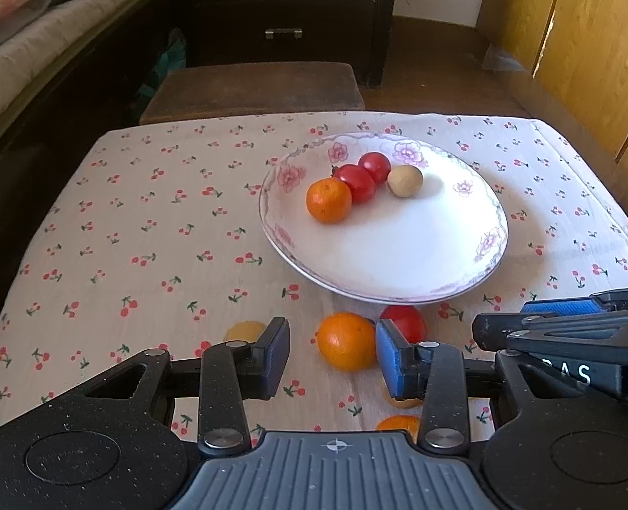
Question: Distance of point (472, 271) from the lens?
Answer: 23.5 cm

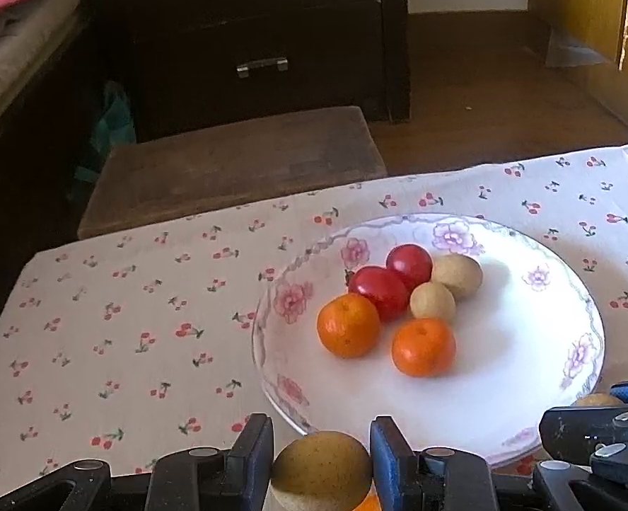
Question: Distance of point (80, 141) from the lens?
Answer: 72.4 cm

